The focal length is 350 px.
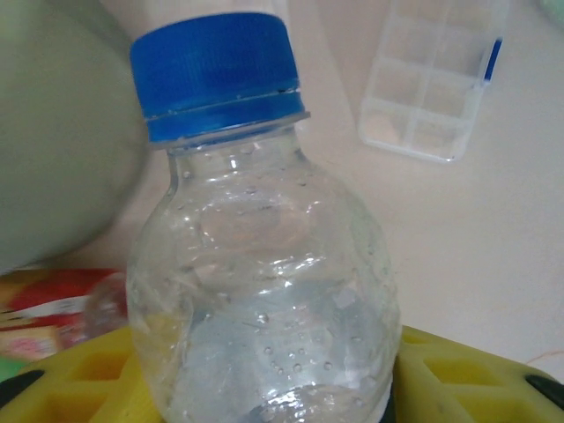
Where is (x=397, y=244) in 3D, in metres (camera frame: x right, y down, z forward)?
(0.079, 0.022, 0.233)

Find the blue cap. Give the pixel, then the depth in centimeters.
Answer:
(216,74), 6.2 centimeters

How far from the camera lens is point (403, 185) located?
230 millimetres

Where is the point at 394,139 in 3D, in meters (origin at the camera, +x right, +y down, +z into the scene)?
(0.076, -0.048, 0.229)

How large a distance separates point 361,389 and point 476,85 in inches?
8.79

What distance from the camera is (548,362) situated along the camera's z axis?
0.23 metres

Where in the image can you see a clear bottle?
(265, 264)

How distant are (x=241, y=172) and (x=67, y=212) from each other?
16.2 centimetres

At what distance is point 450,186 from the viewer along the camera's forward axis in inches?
8.91

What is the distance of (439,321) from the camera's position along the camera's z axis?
0.23 meters

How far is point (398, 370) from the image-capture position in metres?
0.07

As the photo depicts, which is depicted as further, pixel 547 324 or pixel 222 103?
pixel 547 324

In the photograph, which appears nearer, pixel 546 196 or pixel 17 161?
pixel 17 161

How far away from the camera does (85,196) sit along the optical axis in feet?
0.65

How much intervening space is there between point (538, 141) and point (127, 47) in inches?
10.61

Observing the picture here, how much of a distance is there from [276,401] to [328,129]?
0.653ft

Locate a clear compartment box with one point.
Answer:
(431,88)

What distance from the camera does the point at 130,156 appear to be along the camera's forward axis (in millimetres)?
228

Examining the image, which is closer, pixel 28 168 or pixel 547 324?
pixel 28 168

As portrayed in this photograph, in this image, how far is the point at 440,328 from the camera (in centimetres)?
23.2
